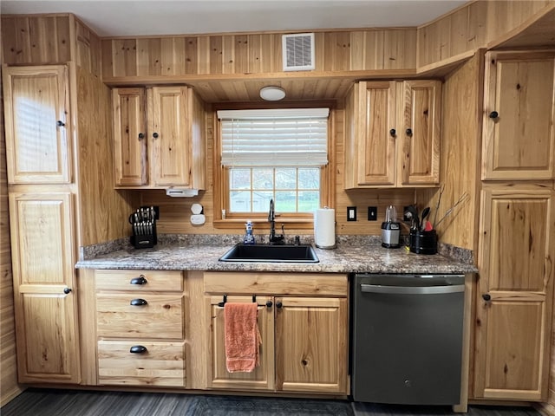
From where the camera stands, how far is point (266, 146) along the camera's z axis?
217 cm

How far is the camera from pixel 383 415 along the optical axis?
151cm

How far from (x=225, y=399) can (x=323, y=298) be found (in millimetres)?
964

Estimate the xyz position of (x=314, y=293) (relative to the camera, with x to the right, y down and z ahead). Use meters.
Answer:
(0.23, 0.53, 1.52)

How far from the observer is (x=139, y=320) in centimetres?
159

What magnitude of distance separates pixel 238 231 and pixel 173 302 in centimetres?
79

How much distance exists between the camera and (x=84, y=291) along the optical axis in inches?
64.2

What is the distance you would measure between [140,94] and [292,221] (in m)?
1.55

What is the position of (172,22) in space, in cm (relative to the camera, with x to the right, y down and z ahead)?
(-71, -125, 165)

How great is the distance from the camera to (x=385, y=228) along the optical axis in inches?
77.6

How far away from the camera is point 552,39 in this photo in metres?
1.34

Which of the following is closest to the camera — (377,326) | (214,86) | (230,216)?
(377,326)

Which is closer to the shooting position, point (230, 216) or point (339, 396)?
point (339, 396)

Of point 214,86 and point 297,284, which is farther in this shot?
point 214,86

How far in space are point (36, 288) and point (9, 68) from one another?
56.7 inches

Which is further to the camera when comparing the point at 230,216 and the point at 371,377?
the point at 230,216

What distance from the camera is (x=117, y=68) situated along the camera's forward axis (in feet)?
5.88

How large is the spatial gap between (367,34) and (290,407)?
254cm

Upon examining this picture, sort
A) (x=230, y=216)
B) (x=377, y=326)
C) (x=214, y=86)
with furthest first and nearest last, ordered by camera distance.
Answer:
(x=230, y=216) > (x=214, y=86) > (x=377, y=326)

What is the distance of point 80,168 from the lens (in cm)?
161

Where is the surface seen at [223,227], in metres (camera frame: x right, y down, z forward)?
(-0.48, 0.17, 2.19)

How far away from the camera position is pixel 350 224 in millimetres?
2133

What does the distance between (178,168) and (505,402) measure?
2.70 meters
